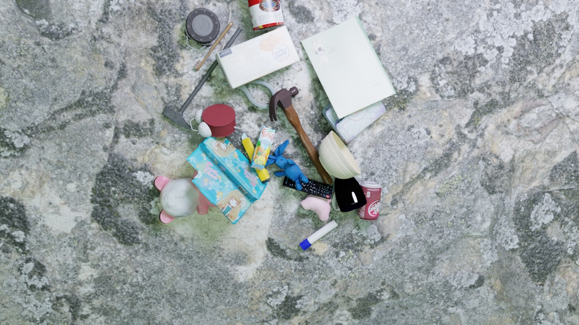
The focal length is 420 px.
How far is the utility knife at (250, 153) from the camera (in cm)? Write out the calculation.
Edge pixels: (242, 133), (267, 181)
Real size parallel to the image plane ≈ 15.9 cm
Apparent size = √((267 - 242)² + (181 - 133)²) = 54 px
Depth = focal length × real size / apparent size = 420 × 15.9 / 54 = 123.7 cm
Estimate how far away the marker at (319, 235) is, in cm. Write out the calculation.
Edge pixels: (301, 248), (335, 221)
Real size parallel to the image plane ≈ 13.7 cm
Apparent size = √((335 - 301)² + (248 - 221)²) = 43 px
Depth = focal length × real size / apparent size = 420 × 13.7 / 43 = 133.8 cm
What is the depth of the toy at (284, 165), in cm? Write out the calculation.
Edge pixels: (276, 147), (308, 182)
Real size parallel to the image plane ≈ 13.7 cm
Apparent size = √((308 - 276)² + (182 - 147)²) = 47 px
Depth = focal length × real size / apparent size = 420 × 13.7 / 47 = 122.4 cm
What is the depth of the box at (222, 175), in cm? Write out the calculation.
Edge pixels: (196, 148), (252, 203)
Real size parallel to the image plane ≈ 21.9 cm
Apparent size = √((252 - 196)² + (203 - 148)²) = 78 px
Depth = focal length × real size / apparent size = 420 × 21.9 / 78 = 117.9 cm
